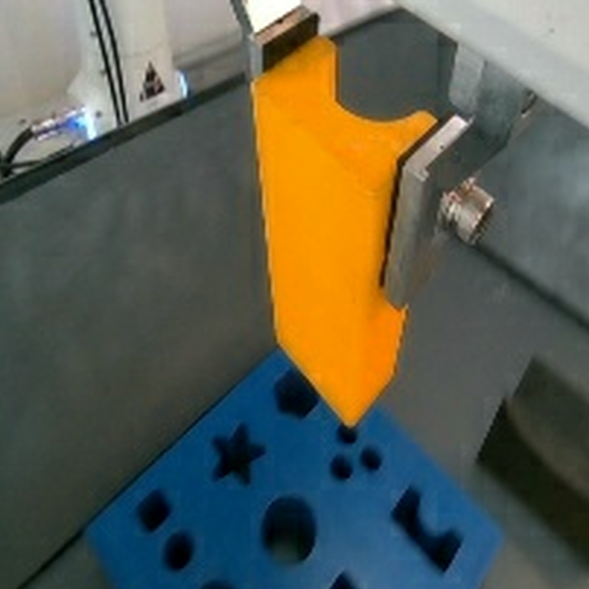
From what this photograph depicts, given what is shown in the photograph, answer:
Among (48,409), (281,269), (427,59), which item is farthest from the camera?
(427,59)

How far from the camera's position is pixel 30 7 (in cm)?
81.4

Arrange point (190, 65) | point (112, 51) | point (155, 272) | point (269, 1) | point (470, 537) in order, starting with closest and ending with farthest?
point (269, 1) < point (470, 537) < point (155, 272) < point (112, 51) < point (190, 65)

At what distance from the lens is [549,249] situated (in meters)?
0.57

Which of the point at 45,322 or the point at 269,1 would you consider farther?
the point at 45,322

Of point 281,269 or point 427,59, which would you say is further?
point 427,59

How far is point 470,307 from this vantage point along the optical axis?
55.8 centimetres

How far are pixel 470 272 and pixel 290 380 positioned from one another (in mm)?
296

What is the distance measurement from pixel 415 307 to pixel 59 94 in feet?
2.48

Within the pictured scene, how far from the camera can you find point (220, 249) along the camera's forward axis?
472 millimetres

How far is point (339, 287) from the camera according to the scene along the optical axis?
0.442 ft

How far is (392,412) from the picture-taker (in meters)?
0.47

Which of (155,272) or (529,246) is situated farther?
(529,246)

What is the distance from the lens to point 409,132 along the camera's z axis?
0.383ft

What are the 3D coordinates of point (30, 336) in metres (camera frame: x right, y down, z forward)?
(-0.214, 0.026, 0.376)

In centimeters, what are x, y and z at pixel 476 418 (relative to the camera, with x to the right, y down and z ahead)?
(19.1, 9.7, 46.7)

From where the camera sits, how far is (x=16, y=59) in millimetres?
830

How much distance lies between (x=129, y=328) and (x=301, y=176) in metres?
0.33

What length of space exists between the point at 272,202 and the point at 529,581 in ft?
1.23

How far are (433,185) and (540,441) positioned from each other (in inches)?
16.80

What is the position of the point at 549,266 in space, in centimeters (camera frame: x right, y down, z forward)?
(32.4, -2.6, 56.4)

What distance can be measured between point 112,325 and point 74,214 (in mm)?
78

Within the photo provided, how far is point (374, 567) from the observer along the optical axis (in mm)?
332
